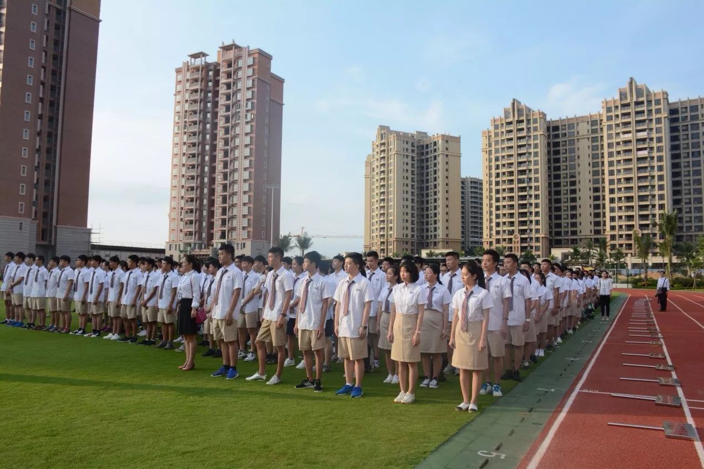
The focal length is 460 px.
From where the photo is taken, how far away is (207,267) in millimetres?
11172

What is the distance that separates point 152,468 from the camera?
3.92 metres

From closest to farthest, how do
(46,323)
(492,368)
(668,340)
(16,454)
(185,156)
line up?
1. (16,454)
2. (492,368)
3. (668,340)
4. (46,323)
5. (185,156)

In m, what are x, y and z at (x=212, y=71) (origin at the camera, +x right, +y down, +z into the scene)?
(-21.79, -25.44, 72.69)

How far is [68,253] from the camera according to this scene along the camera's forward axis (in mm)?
51844

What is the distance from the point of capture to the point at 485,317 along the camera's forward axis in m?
5.75

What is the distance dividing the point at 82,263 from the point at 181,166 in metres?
65.7

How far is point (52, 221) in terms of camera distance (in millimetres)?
52406

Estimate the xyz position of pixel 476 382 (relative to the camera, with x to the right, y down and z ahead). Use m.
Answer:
(1.54, 1.82, 5.74)

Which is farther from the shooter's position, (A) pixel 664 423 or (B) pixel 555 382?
(B) pixel 555 382

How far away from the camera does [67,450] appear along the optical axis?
4285 millimetres

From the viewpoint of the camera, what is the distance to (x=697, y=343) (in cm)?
1194

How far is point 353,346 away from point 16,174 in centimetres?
5428

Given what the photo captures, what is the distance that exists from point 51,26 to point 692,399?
65.3m

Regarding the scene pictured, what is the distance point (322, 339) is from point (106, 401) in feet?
9.42

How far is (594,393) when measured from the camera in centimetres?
670

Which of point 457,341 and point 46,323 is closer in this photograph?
point 457,341

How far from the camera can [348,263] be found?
645 centimetres

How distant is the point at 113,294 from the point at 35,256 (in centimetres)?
393

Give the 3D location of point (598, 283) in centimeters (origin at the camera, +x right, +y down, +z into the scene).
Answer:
(1157, 231, 2177)

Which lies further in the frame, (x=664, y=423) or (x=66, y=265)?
(x=66, y=265)

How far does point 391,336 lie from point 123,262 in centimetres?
964

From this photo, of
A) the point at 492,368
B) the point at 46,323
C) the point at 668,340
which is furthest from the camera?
the point at 46,323
